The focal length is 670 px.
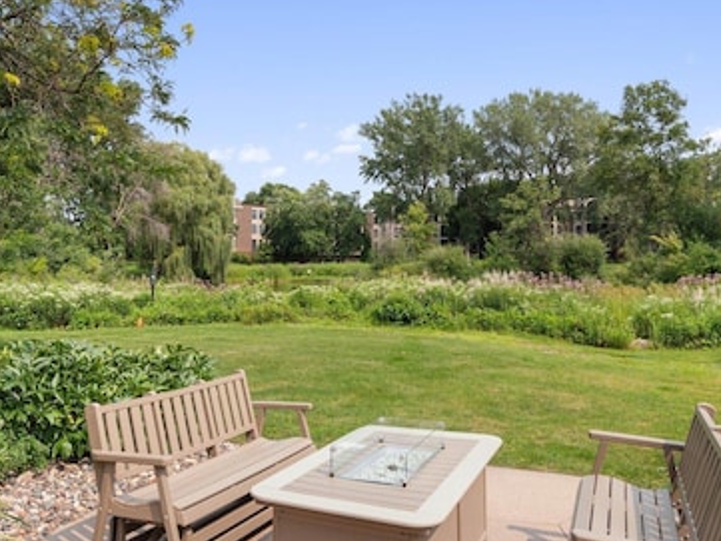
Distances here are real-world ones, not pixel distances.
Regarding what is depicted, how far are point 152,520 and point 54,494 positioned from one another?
1793 mm

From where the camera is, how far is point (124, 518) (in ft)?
11.7

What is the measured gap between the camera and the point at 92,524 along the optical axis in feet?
14.2

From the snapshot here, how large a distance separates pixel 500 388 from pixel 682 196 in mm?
32304

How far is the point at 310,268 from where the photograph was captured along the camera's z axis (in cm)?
4581

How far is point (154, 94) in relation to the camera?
8522mm

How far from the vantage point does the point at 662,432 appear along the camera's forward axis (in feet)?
21.2

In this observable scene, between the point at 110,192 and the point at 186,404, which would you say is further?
the point at 110,192

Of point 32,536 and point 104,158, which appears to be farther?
point 104,158

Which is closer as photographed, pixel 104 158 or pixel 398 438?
pixel 398 438

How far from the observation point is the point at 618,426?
672 cm

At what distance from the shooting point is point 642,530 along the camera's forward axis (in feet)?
10.6

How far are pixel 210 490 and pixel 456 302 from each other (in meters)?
11.7

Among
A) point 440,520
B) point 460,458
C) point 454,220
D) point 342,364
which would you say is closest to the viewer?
point 440,520

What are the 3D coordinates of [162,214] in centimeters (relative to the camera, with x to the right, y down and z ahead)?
(-766, -218, 2545)

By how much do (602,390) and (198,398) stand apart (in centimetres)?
552

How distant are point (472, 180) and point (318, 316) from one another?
45866 millimetres

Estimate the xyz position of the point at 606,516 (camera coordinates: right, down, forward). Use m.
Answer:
(1.17, 1.17, 3.31)

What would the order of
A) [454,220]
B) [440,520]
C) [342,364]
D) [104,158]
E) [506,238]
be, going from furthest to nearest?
1. [454,220]
2. [506,238]
3. [342,364]
4. [104,158]
5. [440,520]

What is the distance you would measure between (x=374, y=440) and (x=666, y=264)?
20607 millimetres

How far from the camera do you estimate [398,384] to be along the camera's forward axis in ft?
28.2

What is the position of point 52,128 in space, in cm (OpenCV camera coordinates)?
(-358, -165, 757)

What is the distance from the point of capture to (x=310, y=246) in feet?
199
